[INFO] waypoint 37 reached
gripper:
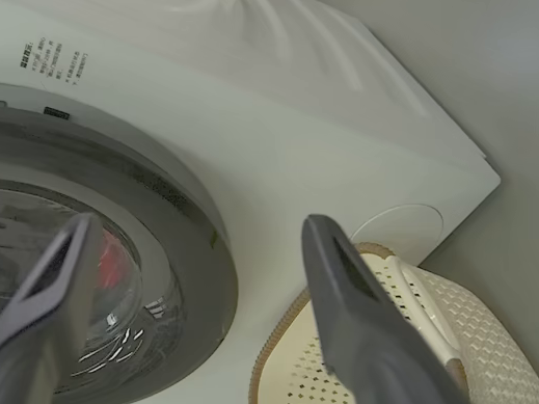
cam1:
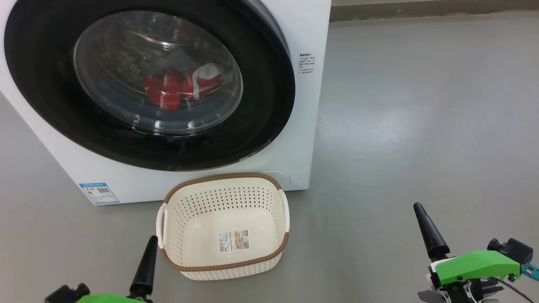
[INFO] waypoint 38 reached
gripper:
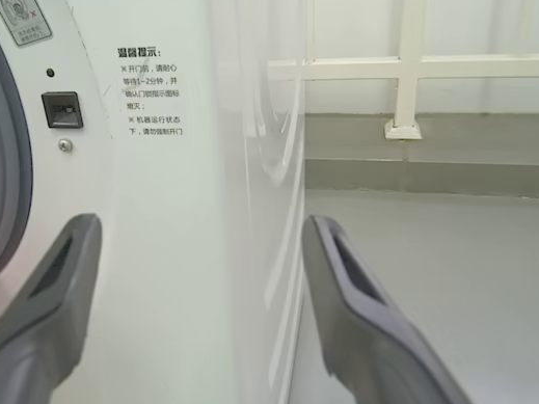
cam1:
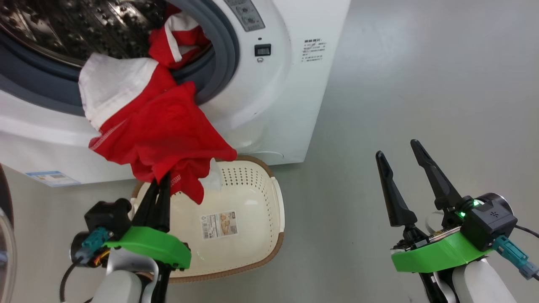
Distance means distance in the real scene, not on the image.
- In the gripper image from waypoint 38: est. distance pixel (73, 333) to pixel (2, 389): 0.017 m
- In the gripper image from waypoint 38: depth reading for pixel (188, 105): 0.236 m
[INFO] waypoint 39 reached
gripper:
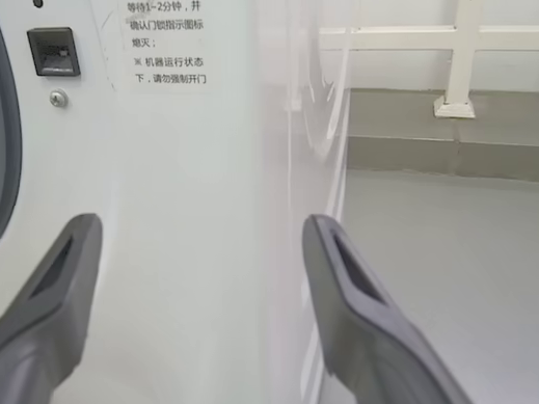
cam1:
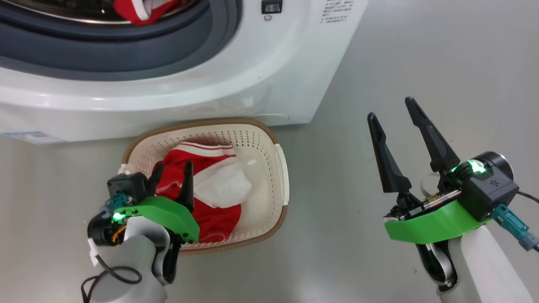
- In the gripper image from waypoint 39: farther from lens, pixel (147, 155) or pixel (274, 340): pixel (274, 340)
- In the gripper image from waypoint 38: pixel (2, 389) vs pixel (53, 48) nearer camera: pixel (2, 389)
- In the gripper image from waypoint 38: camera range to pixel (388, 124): 1.160 m
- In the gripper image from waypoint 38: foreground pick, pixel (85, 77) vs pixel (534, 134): pixel (85, 77)
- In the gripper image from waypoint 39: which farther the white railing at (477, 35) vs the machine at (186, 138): the white railing
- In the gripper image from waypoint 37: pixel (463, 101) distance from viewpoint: 0.654 m
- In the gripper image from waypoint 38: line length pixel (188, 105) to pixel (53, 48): 0.084 m
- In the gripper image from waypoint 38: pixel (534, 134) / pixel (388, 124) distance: 0.313 m
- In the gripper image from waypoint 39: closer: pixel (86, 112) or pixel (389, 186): pixel (86, 112)
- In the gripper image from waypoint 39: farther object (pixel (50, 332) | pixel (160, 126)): pixel (160, 126)
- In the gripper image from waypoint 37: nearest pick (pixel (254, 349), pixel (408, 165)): pixel (408, 165)
